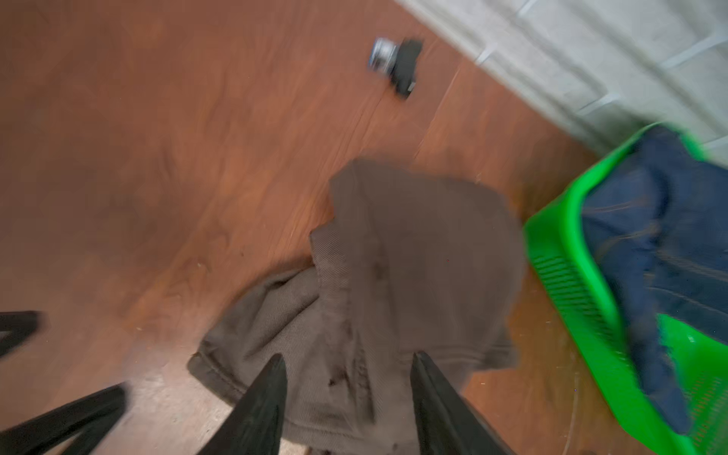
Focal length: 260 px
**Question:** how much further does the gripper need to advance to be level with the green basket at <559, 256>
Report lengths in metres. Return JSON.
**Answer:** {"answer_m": 0.190}

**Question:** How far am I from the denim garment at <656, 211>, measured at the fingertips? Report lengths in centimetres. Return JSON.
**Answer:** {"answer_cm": 38.2}

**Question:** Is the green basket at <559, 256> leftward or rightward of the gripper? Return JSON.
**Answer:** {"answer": "right"}

